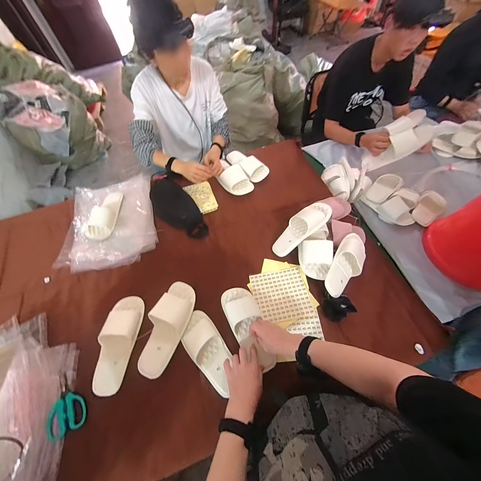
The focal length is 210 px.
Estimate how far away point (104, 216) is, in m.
0.81
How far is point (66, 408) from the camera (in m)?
0.54
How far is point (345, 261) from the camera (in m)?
0.62
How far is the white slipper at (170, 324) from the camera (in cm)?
60.7
